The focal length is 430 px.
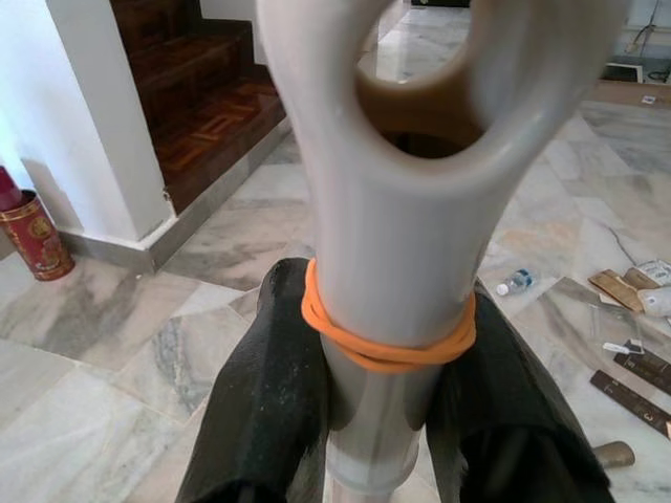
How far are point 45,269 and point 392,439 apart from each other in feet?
4.392

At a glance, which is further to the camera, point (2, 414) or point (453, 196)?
point (2, 414)

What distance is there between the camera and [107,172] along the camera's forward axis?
1001mm

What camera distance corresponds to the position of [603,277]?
116.2 cm

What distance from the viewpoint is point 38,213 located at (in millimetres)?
1085

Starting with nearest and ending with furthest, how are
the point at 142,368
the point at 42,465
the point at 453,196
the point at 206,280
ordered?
1. the point at 453,196
2. the point at 42,465
3. the point at 142,368
4. the point at 206,280

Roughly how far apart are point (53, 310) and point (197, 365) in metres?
0.440

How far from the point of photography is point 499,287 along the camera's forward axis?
3.731ft

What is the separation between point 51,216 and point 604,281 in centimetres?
152.8

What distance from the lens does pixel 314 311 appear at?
0.064m

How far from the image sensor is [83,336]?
40.17 inches

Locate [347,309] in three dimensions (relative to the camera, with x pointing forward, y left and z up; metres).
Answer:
(0.060, -0.001, -0.008)

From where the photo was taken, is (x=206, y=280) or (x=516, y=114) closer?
(x=516, y=114)

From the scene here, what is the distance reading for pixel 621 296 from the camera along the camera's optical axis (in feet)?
3.613

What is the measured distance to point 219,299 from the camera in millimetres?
1113

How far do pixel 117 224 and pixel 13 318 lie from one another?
0.339 m

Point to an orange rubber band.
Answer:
(388, 353)

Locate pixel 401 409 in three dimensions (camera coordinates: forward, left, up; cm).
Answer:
(7.0, -1.0, -2.6)
